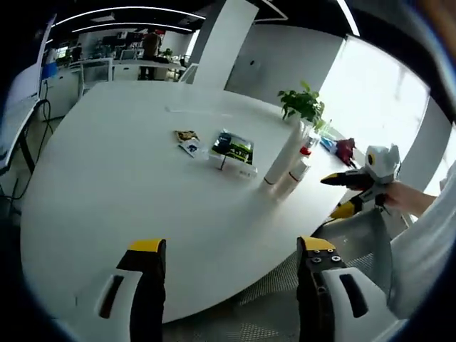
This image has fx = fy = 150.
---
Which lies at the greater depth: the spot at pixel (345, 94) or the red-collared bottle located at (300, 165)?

The spot at pixel (345, 94) is more distant.

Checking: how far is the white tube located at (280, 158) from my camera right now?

29.3 cm from the camera.

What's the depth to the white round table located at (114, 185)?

It's roughly 21.4 cm from the lens.

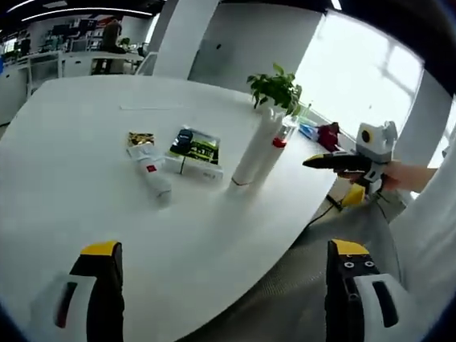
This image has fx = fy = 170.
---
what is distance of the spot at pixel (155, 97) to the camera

Looks like 62.0 cm.

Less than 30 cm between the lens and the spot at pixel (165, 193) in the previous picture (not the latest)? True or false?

true

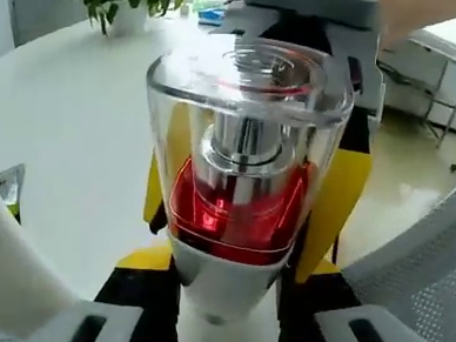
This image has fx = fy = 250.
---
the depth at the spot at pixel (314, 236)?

Around 7.4 cm.

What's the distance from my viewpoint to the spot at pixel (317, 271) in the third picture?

8.7 cm or so.

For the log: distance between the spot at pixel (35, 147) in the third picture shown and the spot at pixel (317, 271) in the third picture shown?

About 34.7 cm, straight-line.

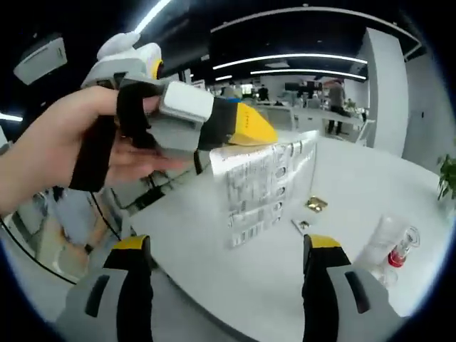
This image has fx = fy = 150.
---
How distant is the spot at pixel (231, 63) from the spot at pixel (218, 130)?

Looks like 567.1 cm.

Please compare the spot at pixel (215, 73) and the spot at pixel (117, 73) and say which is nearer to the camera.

Should be the spot at pixel (117, 73).

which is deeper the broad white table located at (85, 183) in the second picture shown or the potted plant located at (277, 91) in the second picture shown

I think the potted plant.

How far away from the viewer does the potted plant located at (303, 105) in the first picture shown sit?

It's about 88.4 cm away.

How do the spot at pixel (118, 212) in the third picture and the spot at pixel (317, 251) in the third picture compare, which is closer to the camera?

The spot at pixel (317, 251) in the third picture is nearer the lens.

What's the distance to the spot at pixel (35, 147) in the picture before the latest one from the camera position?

I'd estimate 26.1 cm.

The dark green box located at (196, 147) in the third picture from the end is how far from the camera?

Maybe 42.3 cm.

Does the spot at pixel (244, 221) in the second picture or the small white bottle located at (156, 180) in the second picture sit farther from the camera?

I think the spot at pixel (244, 221) in the second picture.

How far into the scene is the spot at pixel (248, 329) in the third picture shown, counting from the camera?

Its depth is about 14.8 cm.

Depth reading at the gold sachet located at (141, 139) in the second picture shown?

The gold sachet located at (141, 139) in the second picture shown sits about 36.7 cm away.

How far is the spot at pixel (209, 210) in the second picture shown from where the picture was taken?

28.8 cm.

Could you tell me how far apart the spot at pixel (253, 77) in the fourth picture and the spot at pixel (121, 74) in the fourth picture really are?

That's roughly 558.1 cm.

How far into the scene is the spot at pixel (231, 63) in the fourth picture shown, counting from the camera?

That's 433.5 cm.

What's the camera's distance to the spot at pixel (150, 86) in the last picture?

About 7.7 cm from the camera.

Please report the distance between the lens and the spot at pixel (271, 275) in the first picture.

It's 20.4 cm away.

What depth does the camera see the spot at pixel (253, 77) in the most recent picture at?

Its depth is about 450.2 cm.

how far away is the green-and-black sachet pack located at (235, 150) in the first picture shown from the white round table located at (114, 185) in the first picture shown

That's roughly 33.0 cm.

